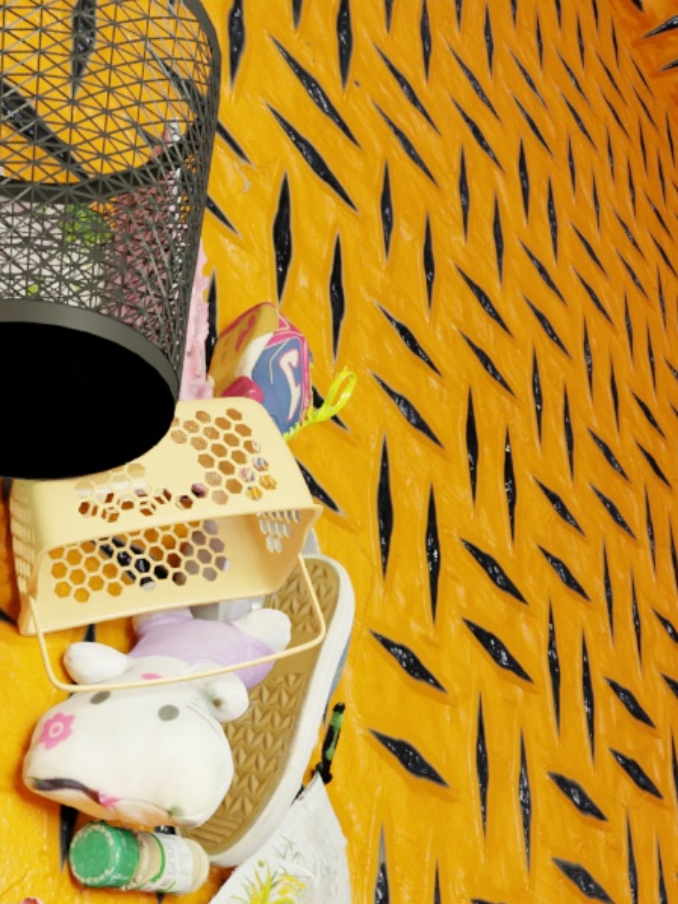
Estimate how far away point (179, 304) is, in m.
0.969
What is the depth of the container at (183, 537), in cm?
87.9
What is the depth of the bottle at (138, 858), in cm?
91.1
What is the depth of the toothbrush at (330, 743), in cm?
107.0
